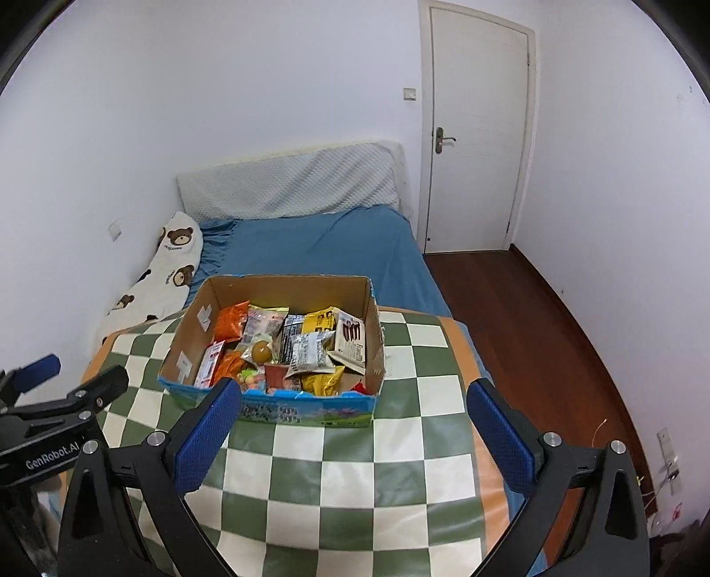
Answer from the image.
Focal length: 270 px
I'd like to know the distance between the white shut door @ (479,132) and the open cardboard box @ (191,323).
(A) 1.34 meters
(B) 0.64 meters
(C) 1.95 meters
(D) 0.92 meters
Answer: (C) 1.95 meters
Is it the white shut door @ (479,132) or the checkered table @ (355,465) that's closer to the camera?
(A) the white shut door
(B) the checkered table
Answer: (B) the checkered table
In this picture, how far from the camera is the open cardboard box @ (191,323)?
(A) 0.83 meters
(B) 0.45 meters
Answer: (B) 0.45 meters
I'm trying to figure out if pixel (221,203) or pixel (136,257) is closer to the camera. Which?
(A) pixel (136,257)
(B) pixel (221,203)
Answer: (A) pixel (136,257)
